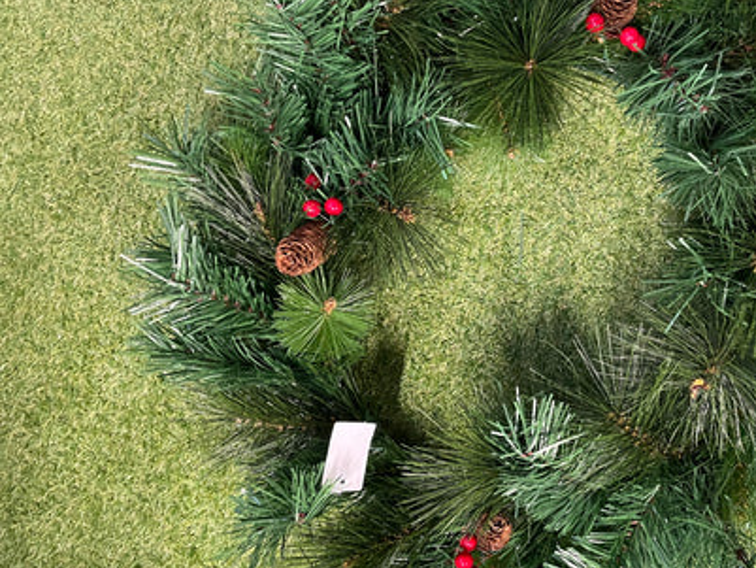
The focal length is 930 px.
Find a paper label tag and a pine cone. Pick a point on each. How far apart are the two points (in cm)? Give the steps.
Paper label tag: at (347, 455), depth ≈ 65.7 cm
Pine cone: at (617, 0), depth ≈ 62.4 cm
Difference across the image ≈ 36.3 cm
Depth difference = 65.7 - 62.4 = 3.3 cm
Distance = √(difference across the image² + depth difference²) = √(36.3² + 3.3²) = 36.4 cm
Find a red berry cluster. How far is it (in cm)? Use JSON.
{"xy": [623, 36], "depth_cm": 63.1}
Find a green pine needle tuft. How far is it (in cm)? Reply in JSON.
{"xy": [323, 317], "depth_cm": 62.3}
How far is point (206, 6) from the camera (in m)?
0.761
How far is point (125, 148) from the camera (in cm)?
76.8
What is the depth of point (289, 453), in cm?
67.3
